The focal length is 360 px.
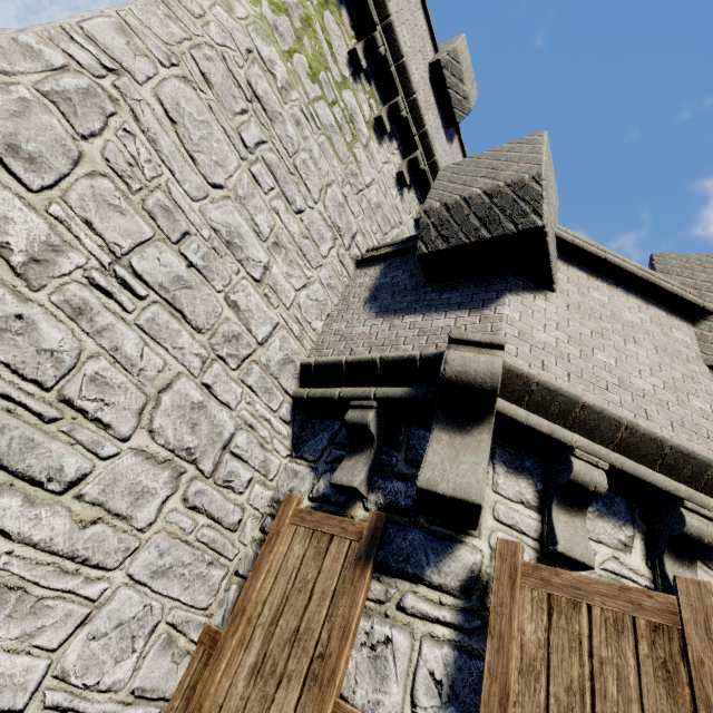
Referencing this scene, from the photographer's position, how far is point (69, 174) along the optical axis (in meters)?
2.52

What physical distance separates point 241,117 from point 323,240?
164 cm

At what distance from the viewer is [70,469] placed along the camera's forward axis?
243 cm

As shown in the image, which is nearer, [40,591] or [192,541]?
[40,591]

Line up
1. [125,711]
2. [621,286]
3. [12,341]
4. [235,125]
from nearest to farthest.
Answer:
[12,341]
[125,711]
[235,125]
[621,286]

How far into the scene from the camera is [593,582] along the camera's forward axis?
2.17 m

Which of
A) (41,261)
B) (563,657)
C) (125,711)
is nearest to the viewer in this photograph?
(563,657)

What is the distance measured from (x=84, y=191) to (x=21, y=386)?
144cm

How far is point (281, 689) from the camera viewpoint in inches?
101

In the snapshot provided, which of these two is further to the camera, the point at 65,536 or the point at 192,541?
the point at 192,541

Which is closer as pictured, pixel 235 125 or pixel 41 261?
pixel 41 261

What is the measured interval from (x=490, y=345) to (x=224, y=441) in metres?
2.61

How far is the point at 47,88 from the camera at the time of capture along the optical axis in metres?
2.48

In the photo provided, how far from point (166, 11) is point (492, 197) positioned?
3631mm

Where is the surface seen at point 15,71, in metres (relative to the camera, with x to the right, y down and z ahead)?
(-2.29, -1.91, 2.39)

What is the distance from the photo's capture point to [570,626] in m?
2.09

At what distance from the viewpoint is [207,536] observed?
3223 millimetres

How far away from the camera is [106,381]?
8.64 ft

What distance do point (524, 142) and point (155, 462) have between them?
17.2 feet

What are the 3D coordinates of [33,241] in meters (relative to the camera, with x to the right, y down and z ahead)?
(-2.12, -0.76, 2.34)

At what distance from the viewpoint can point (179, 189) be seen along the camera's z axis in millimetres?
3205

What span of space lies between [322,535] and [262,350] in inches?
76.7

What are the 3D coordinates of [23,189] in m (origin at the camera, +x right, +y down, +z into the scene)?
(-2.16, -1.08, 2.31)
